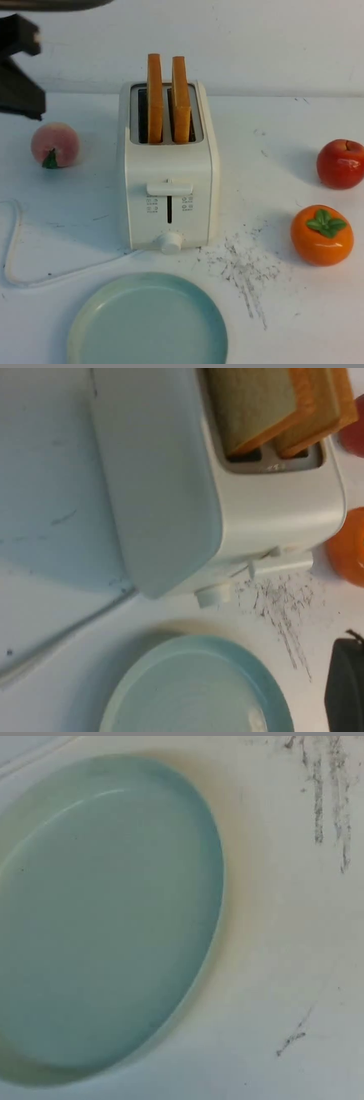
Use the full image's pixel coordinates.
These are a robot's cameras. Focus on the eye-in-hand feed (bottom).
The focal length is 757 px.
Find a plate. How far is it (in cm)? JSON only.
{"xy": [89, 923], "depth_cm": 40.9}
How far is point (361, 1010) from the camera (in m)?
0.334
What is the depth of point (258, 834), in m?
0.386
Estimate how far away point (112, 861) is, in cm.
41.3
